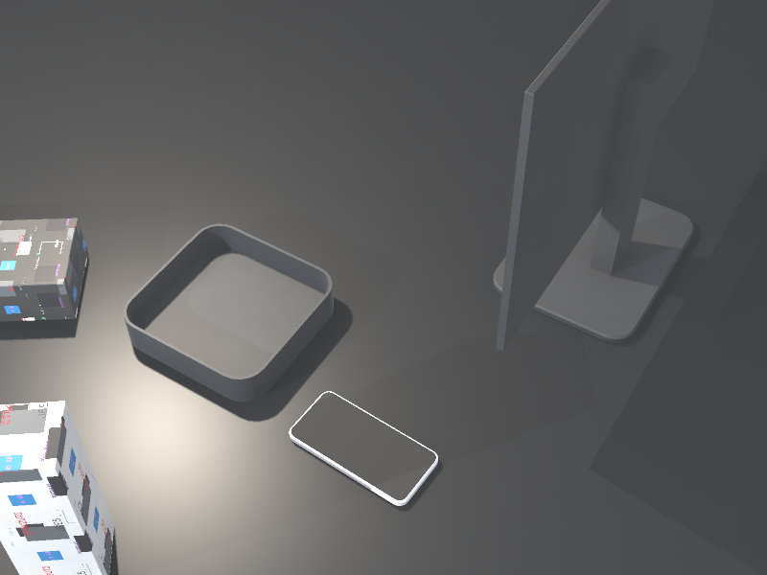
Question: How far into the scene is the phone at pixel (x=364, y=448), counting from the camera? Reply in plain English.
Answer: Approximately 108.8 cm.

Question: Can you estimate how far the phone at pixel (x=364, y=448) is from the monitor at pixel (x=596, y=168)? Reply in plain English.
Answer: My estimate is 36.0 cm.

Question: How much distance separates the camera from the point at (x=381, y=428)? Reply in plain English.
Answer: It's 110.2 cm away.

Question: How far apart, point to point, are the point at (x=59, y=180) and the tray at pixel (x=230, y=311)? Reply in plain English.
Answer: Best guess: 31.7 cm.

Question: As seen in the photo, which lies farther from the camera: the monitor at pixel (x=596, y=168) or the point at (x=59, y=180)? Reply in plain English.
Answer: Looks like the point at (x=59, y=180).

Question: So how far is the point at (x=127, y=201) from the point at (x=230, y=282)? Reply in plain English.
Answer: Looks like 19.2 cm.

